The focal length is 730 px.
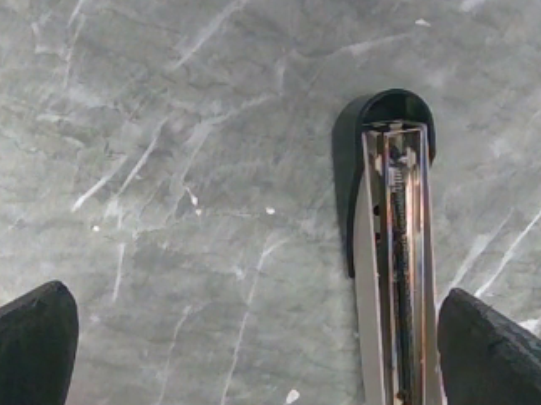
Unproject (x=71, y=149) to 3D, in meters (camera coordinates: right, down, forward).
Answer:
(-0.064, -0.017, 0.233)

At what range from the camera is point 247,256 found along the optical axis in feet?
0.83

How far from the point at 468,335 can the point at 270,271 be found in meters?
0.14

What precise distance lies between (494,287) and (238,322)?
10.2 cm

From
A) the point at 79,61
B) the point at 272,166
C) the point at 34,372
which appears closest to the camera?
the point at 34,372

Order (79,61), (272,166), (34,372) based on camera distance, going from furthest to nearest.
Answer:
(272,166), (79,61), (34,372)

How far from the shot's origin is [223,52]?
0.24 metres

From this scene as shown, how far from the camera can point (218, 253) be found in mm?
251

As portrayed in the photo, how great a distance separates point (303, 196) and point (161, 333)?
69mm

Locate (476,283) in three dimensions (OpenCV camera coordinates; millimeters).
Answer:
(80, 31, 277)

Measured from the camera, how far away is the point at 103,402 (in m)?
0.25

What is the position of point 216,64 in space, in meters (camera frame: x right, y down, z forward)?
(-0.017, -0.045, 0.238)

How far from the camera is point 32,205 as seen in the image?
233 millimetres

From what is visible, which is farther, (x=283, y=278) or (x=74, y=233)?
(x=283, y=278)

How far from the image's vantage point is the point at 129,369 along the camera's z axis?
252mm

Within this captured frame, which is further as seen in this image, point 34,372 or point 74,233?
point 74,233

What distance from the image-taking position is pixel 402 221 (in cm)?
23.6

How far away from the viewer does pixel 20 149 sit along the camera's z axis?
0.23m

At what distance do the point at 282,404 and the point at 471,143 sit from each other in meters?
0.12

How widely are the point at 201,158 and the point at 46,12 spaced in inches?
2.61

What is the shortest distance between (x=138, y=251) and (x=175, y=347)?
3.7 centimetres

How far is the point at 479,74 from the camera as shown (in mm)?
260

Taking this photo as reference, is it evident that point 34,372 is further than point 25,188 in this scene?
No
